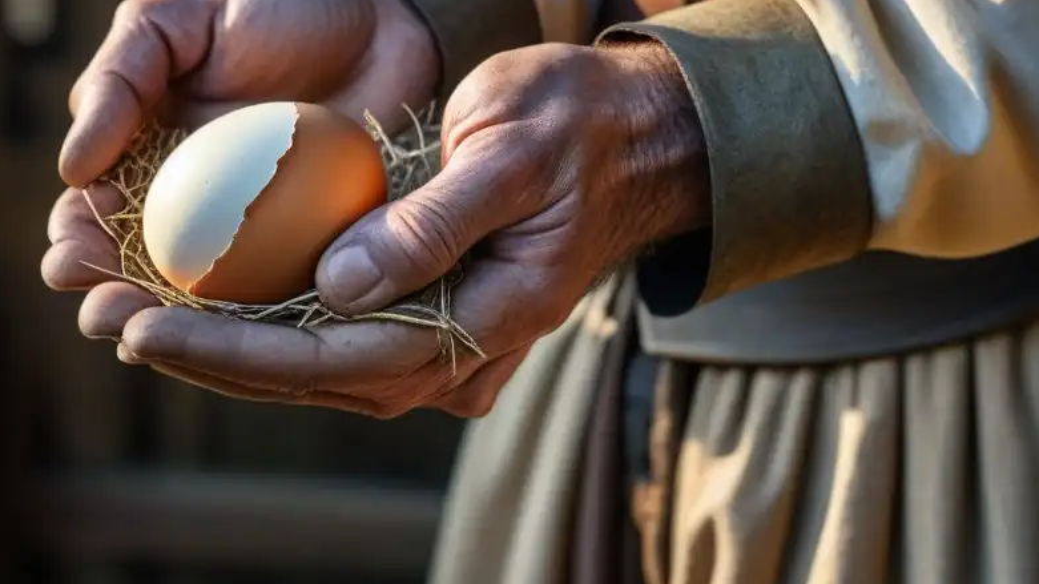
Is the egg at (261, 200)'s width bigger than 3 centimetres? Yes
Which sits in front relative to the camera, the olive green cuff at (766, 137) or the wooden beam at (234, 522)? That would be the olive green cuff.
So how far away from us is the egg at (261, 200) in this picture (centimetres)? The egg at (261, 200) sits about 66.4 centimetres away.
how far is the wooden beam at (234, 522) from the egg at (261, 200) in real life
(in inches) It comes to 23.0 inches.
